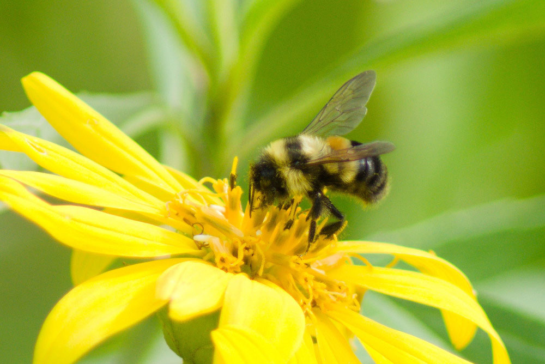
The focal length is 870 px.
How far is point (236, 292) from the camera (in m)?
0.059
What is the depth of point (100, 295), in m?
0.058
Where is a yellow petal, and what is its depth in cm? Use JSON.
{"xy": [92, 132], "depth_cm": 7.1}
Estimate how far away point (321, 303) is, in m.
0.070
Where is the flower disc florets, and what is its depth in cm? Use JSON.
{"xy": [265, 243], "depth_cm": 7.3}
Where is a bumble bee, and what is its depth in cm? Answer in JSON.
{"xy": [324, 160], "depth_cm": 7.4}
